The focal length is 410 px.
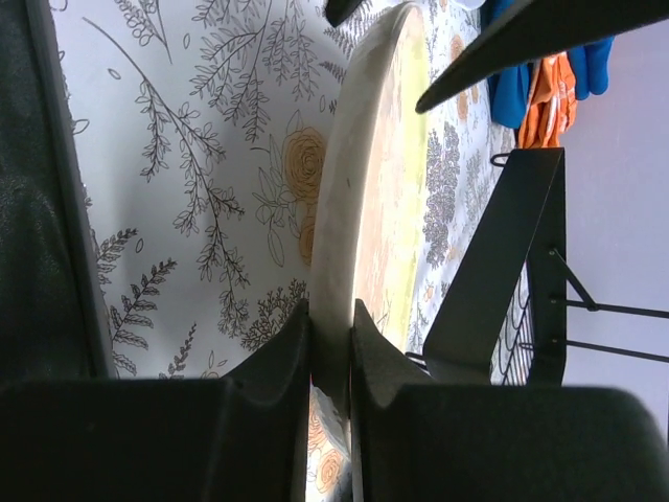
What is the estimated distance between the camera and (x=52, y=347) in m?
0.127

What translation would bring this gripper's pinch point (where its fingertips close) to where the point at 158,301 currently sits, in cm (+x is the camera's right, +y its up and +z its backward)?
(-6.5, 0.2, -0.6)

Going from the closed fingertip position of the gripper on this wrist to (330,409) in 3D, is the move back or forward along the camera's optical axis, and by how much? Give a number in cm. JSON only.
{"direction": "back", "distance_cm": 2.9}

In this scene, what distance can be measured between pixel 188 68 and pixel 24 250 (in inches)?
3.43

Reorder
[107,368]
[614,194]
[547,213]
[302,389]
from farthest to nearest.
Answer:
[614,194], [547,213], [107,368], [302,389]

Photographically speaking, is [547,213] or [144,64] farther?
[547,213]

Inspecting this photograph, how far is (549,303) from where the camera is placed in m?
0.591

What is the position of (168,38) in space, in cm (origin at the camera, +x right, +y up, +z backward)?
(-6.1, 8.0, -14.9)

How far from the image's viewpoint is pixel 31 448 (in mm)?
31

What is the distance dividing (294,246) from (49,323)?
0.114 meters

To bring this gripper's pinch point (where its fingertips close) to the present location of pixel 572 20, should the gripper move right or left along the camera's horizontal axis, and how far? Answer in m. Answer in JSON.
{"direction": "right", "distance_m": 0.054}

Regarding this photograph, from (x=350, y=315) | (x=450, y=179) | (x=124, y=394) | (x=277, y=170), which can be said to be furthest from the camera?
(x=450, y=179)

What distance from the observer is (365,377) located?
78 millimetres

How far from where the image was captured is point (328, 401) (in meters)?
0.119

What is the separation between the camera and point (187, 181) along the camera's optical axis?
0.526ft

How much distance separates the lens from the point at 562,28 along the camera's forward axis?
0.300 ft

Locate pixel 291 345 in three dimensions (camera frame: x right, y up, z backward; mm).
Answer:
(-10, -21, -98)

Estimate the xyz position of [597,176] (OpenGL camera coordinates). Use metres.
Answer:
(0.418, 0.126, -0.647)

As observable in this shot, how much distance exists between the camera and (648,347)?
0.659m

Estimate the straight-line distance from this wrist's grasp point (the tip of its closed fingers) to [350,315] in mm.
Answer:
34

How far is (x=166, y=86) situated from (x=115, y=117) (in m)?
0.024

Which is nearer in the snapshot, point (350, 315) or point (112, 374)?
point (350, 315)

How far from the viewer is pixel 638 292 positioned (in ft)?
2.131

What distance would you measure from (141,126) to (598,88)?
586 millimetres

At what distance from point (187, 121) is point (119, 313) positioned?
0.249ft

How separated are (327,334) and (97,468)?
0.086 m

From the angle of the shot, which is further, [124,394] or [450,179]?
[450,179]
